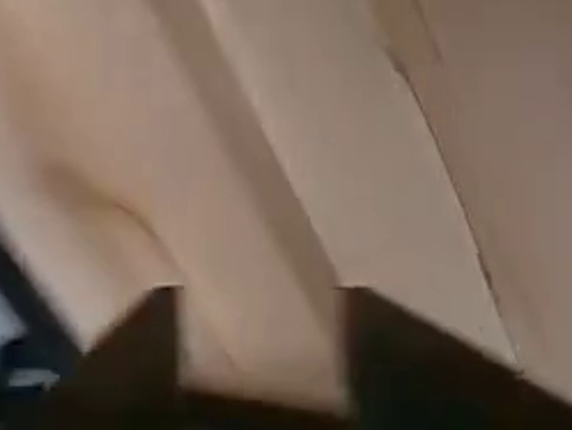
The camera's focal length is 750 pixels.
The point at (x=125, y=26) sits 0.182 metres from the camera.
Measured from the camera, the point at (x=196, y=297) is 0.230 metres away.
From where the picture was taken, the point at (x=460, y=419) is about 0.073 metres away.
